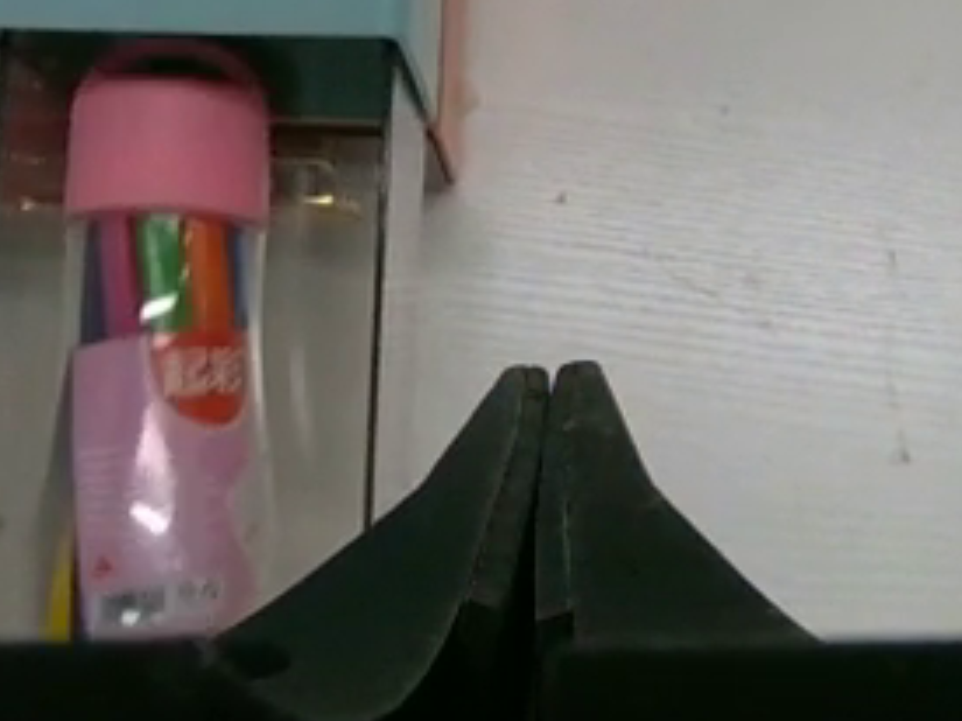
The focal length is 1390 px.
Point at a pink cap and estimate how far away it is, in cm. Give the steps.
Position in the image: (166, 138)
Opposite edges: (70, 125), (266, 133)
Size in pixels = √((266 - 70)² + (133 - 125)²) = 196 px
Physical size ≈ 3.8 cm
Distance = focal length · physical size / size in pixels = 1390 · 3.8 / 196 = 26.9 cm
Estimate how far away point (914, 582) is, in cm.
39.2
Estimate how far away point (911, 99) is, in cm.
41.8
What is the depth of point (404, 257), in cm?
39.5
